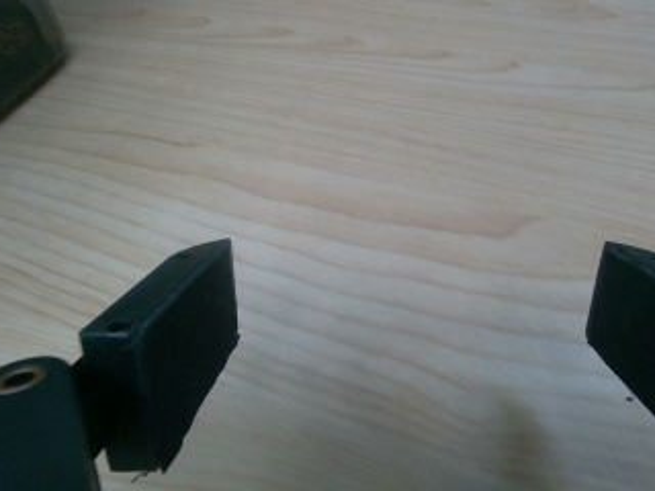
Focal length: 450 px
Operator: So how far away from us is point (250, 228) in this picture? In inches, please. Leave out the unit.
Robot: 6.2
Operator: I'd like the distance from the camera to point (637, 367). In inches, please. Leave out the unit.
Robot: 3.0
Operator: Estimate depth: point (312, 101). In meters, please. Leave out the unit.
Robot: 0.199
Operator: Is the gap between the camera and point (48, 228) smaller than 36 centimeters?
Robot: Yes.
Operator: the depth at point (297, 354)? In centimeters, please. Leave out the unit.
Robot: 12.7
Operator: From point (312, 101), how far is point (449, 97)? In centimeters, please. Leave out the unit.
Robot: 6.1
